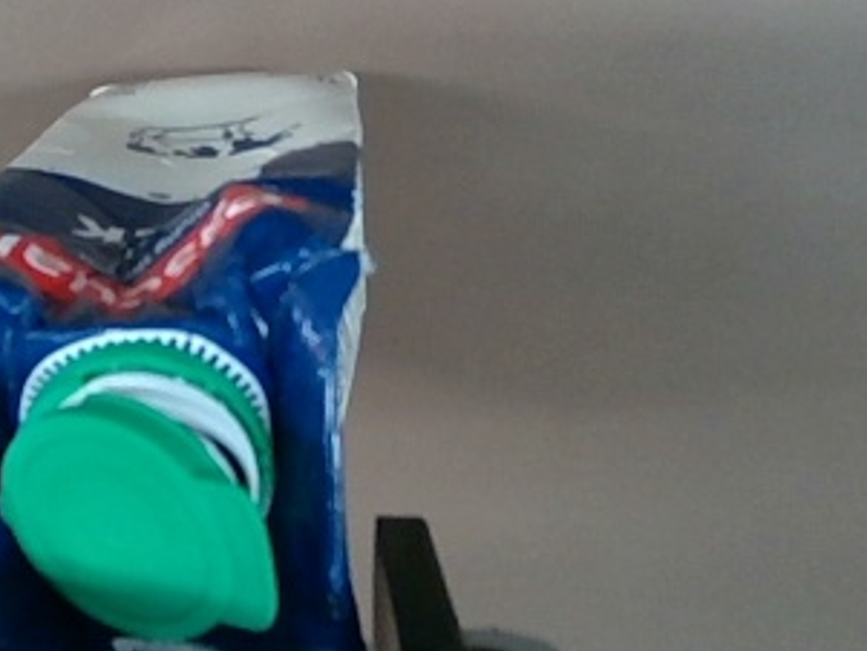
open gripper how much for the green cap, in mm?

I'd estimate 36 millimetres.

Camera-to-green cap range, in mm?

Around 127 millimetres.

